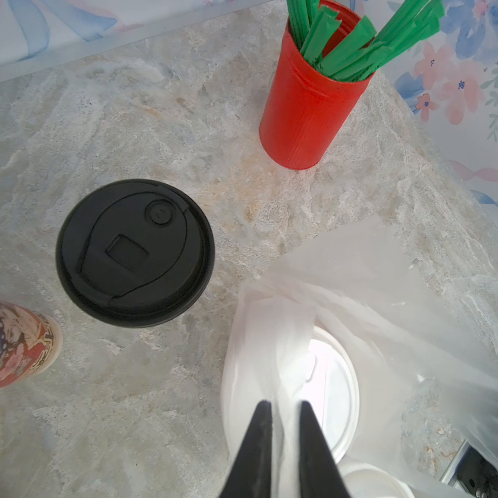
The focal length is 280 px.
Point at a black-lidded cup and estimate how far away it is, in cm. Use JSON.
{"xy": [135, 246], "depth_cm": 16.3}
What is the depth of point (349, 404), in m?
0.178
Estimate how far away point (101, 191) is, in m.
0.165
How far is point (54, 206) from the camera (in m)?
0.316
